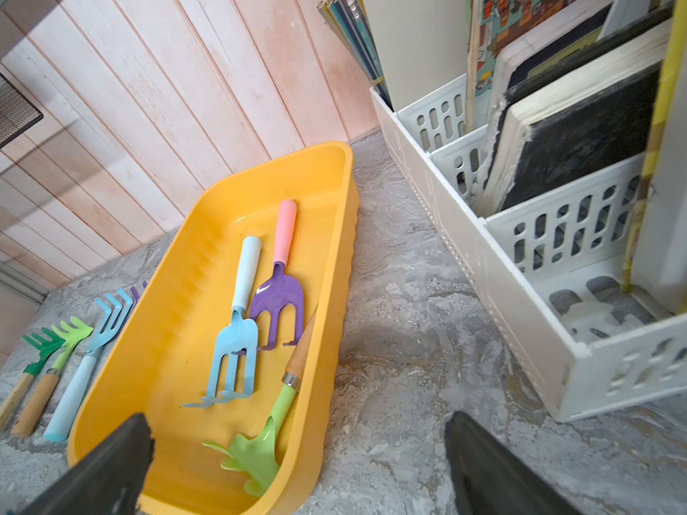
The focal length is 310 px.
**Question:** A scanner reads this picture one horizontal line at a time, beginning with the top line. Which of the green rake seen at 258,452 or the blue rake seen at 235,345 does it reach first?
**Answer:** the blue rake

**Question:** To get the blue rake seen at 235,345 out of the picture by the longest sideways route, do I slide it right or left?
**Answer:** right

